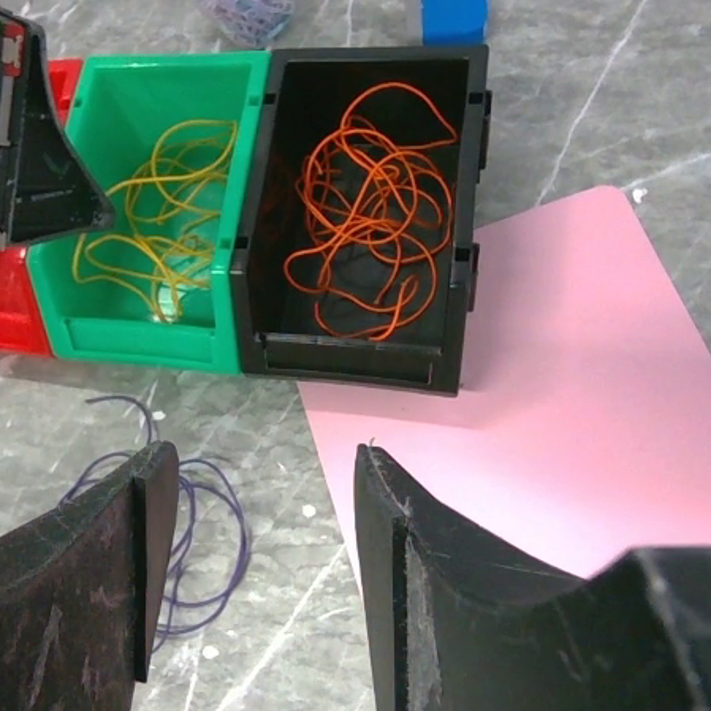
From what you can see, is the black bin located at <300, 349> too wide to fit between fingers opened to 0.2 m? Write 1 for yes and 0 for no.
=> 0
With the black bin located at <300, 349> as the goal, is the required motion of the green bin located at <168, 102> to the left or to the right in the image?
=> right
Does the black bin located at <300, 349> need to move down or up in the image so that it reaches the green bin located at <168, 102>?
=> up
